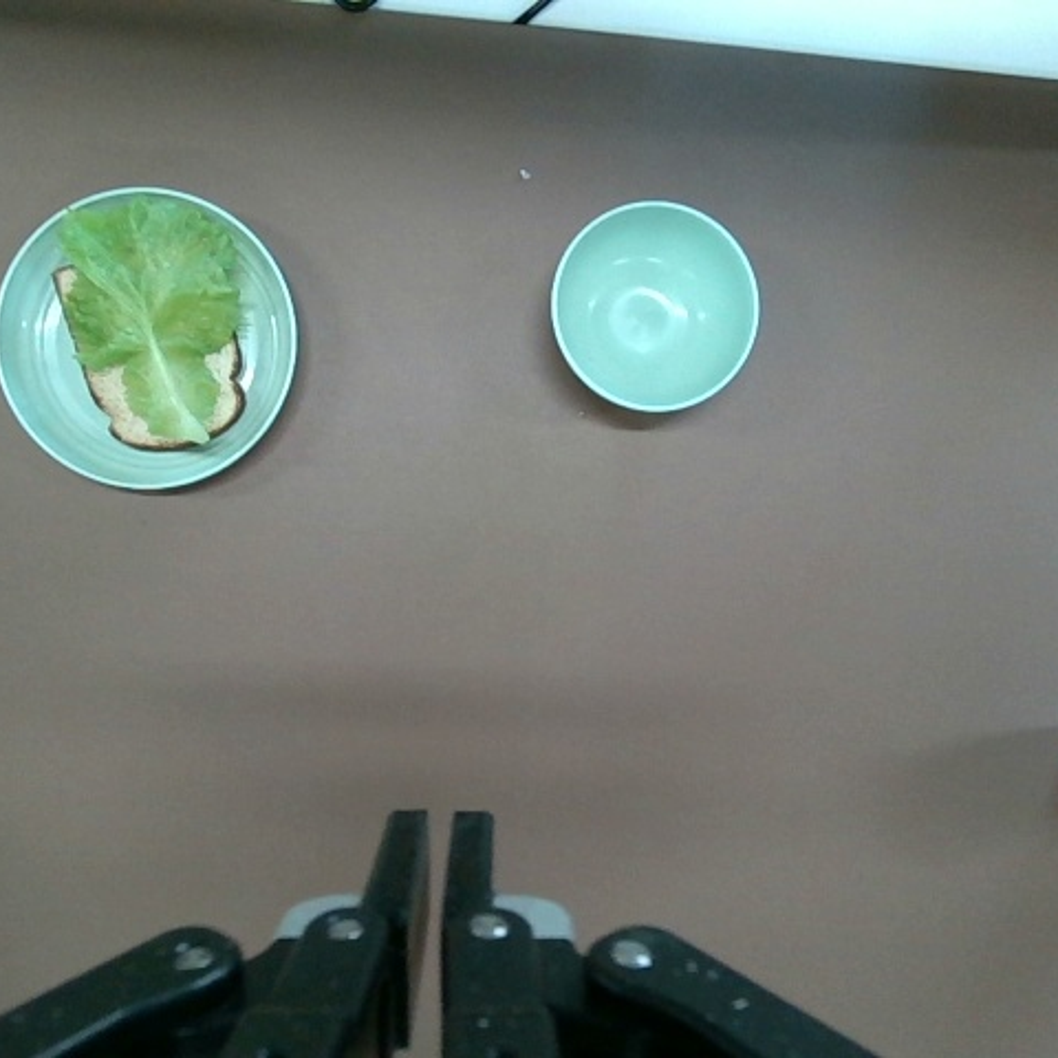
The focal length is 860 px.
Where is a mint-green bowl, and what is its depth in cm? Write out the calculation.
Position in the image: (653, 281)
Endpoints: (655, 201), (655, 411)
Size in pixels = 411 − 201 = 210 px
Actual size ≈ 13.5 cm
Distance = focal length × actual size / size in pixels = 860 × 13.5 / 210 = 55.3 cm
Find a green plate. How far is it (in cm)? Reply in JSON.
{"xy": [40, 375], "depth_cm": 57.3}
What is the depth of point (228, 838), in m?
0.600
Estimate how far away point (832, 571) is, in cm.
60.9
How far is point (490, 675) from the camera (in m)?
0.603
